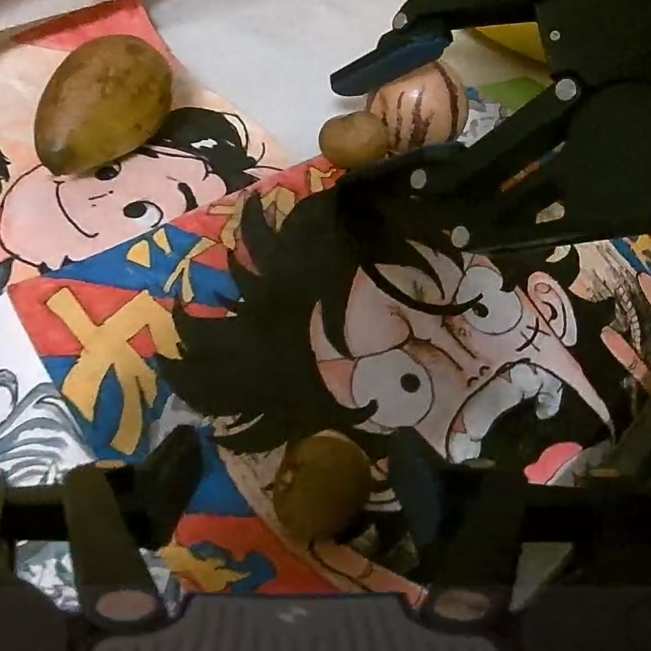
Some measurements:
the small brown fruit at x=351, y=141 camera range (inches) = 9
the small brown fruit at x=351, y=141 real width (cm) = 3
